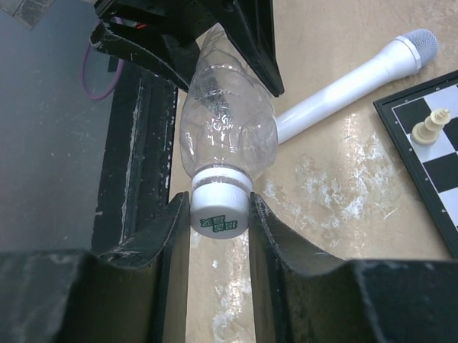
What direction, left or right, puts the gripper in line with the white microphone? Should be right.
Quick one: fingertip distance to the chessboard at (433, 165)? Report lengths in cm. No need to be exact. About 28 centimeters from the chessboard.
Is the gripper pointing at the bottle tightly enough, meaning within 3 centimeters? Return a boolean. True
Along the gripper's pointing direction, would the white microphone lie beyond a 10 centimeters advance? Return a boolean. True
